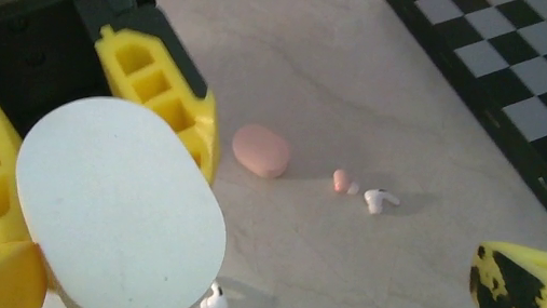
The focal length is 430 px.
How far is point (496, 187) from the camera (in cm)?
40.5
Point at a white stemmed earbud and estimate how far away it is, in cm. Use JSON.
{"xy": [215, 304], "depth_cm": 34.3}
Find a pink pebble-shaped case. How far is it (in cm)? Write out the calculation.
Pixel: (260, 149)
Endpoints: (233, 137), (287, 164)
Span in the image = √((287 − 233)² + (164 − 137)²) = 60 px
Real span ≈ 5.9 cm
Distance = focal length × real span ÷ span in the image = 430 × 5.9 ÷ 60 = 42.3 cm
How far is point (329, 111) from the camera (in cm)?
45.8
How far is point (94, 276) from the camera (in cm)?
8.6
